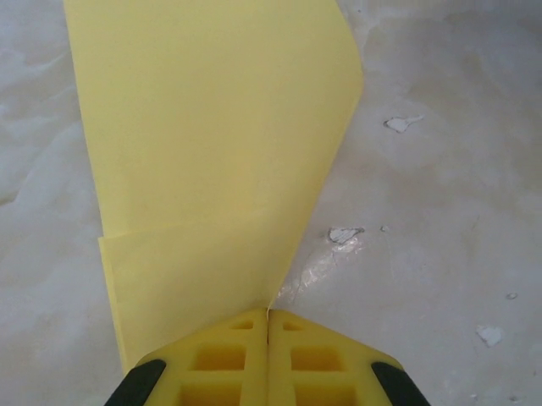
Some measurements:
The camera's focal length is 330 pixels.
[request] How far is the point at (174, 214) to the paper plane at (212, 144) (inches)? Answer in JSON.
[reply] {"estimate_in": 1.1}
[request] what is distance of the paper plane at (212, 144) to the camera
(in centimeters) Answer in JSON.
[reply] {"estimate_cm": 11.4}
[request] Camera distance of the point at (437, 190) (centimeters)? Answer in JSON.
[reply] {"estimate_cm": 11.9}
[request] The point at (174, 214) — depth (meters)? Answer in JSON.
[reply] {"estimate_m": 0.105}
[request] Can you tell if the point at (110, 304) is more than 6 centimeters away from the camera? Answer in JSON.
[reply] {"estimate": true}
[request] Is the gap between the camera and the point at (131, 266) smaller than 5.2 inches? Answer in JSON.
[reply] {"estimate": true}
